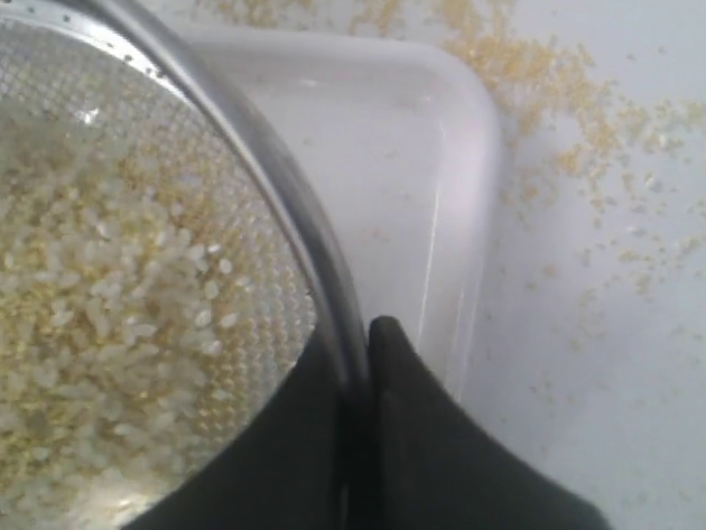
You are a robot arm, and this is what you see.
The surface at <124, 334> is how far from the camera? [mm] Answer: around 139 millimetres
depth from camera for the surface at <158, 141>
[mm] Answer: around 130 millimetres
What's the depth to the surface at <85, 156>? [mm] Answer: around 132 millimetres
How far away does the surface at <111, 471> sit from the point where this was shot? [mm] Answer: around 145 millimetres
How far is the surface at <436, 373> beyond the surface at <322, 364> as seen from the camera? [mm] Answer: around 102 millimetres
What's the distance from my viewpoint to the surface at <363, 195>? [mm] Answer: around 184 millimetres
